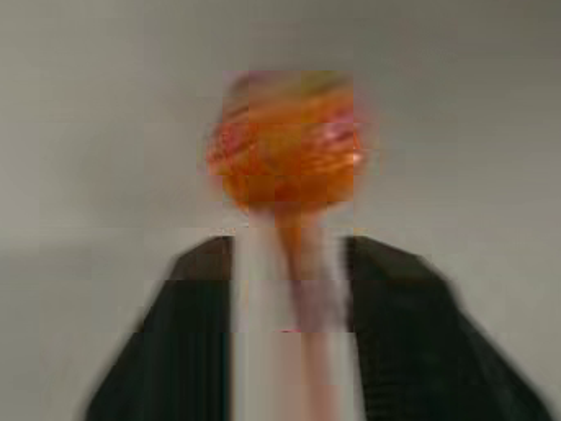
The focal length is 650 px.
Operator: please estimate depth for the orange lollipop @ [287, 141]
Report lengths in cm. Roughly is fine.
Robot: 9 cm
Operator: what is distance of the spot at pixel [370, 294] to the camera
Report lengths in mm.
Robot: 85 mm
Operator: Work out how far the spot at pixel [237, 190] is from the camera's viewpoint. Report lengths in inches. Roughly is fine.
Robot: 4 in
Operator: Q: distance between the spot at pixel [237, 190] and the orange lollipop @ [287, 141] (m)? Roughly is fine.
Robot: 0.01 m
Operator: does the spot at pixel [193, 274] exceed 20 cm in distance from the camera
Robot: no
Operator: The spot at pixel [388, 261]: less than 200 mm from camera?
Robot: yes
